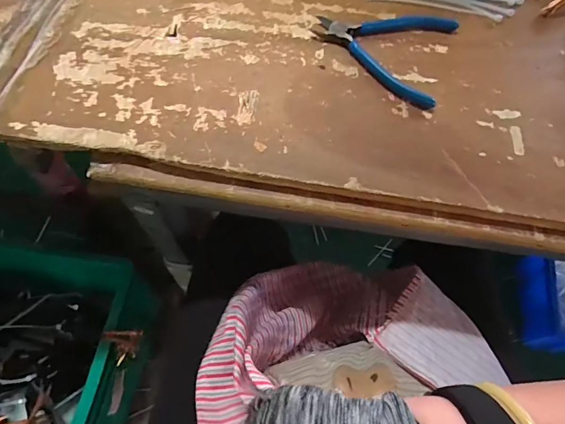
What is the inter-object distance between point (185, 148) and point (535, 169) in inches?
12.06

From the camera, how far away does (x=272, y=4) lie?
43.0 cm

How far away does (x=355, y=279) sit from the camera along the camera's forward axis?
0.514 m

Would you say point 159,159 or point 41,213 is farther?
point 41,213

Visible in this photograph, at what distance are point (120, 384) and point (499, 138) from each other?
679 mm

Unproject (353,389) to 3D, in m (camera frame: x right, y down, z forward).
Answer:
(0.061, 0.151, 0.330)

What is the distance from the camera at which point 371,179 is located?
1.088 feet

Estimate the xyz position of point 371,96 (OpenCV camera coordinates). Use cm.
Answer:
(8.6, -11.1, 37.3)

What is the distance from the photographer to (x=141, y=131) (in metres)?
0.348

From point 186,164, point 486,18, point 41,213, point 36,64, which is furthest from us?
point 41,213

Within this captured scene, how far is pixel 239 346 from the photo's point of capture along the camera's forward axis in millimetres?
349

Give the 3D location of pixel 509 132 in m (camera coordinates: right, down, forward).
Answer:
(0.208, -0.073, 0.356)

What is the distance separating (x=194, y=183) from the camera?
34.2 centimetres

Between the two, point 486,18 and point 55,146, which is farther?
point 486,18

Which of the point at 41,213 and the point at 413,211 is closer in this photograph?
the point at 413,211

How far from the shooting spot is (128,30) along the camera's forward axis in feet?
1.326

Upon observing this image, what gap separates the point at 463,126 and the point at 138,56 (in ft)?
1.055

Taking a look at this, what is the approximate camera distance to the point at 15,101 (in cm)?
35.6

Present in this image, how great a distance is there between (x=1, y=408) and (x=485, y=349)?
0.838 m

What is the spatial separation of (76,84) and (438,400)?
39.6 centimetres

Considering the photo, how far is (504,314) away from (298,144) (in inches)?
34.74

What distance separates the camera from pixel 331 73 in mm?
384

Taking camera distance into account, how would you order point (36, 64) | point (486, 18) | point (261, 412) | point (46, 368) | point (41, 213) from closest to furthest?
point (261, 412), point (36, 64), point (486, 18), point (46, 368), point (41, 213)
